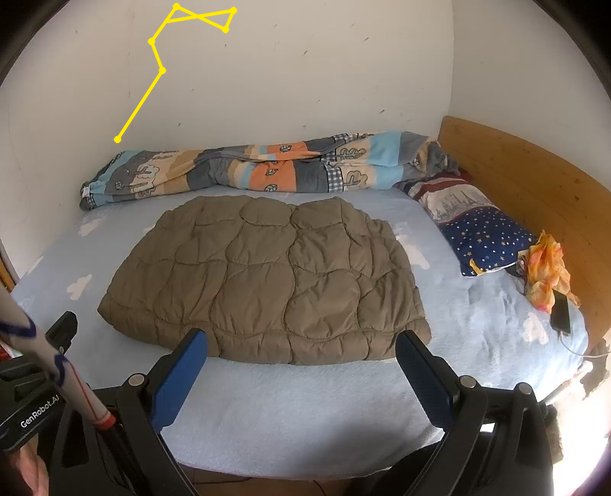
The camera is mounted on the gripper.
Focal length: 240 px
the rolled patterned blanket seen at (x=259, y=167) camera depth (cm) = 82.9
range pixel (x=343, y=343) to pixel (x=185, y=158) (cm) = 99.6
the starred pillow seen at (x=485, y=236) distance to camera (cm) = 52.7
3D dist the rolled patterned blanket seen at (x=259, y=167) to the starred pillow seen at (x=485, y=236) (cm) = 81.2
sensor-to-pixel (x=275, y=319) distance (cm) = 29.2
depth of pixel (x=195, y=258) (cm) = 33.9
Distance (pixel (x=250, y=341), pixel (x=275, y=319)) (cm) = 4.4
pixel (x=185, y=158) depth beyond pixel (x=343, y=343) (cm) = 59.1
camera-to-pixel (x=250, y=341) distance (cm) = 28.4
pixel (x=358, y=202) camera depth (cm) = 80.9
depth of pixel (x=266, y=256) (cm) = 34.0
